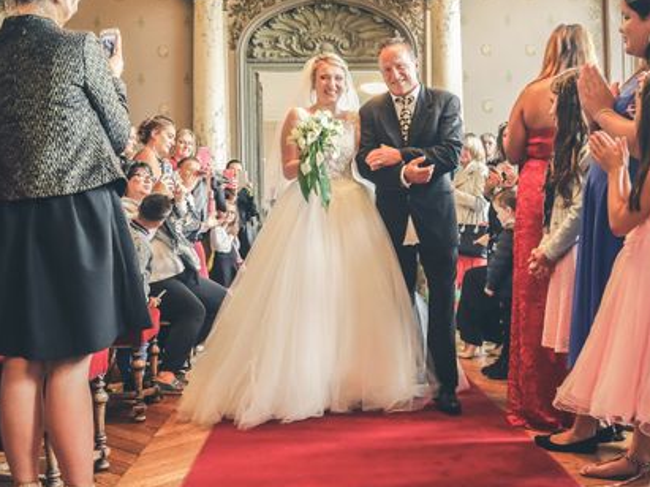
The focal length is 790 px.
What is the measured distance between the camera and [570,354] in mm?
3048

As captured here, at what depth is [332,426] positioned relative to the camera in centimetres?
368

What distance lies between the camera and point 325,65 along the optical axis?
431 centimetres

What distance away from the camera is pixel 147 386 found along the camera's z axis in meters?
4.72

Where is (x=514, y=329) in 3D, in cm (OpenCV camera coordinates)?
(91, 41, 374)

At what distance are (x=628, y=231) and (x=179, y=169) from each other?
12.9 ft

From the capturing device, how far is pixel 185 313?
457 cm

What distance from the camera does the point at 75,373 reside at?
2255mm

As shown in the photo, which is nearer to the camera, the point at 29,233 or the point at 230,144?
the point at 29,233

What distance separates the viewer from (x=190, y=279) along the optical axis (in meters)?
4.84

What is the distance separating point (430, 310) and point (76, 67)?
7.65ft

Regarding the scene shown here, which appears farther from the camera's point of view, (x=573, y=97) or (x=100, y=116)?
(x=573, y=97)

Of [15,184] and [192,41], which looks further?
[192,41]

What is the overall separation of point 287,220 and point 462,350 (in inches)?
115

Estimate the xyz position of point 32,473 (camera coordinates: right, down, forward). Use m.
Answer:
(-0.82, 0.65, 2.24)

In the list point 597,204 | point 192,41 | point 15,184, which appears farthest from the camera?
point 192,41

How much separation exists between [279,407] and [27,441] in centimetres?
169

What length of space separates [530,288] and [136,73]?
8.57 meters

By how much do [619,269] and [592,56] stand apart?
4.29 ft

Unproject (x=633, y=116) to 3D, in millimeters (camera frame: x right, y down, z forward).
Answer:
(1042, -430, 2638)

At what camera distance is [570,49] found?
3.42 metres

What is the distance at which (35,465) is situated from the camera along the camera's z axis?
2.26 meters

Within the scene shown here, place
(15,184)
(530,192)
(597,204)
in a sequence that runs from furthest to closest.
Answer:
(530,192) > (597,204) > (15,184)
